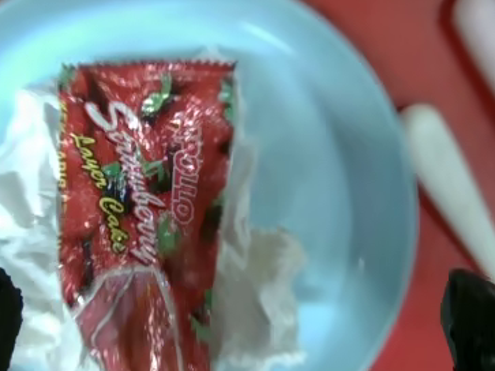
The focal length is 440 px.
Getting the TCP in line with the pale blue plate at pixel (325, 122) takes 1.4 inches to the right and 0.1 inches up.
The lateral offset of the red-and-white wrapper at pixel (141, 202) from the gripper fingertips is 1.1 inches to the left.
The distance between the lens and the red-and-white wrapper at pixel (141, 202) is 5.4 inches.
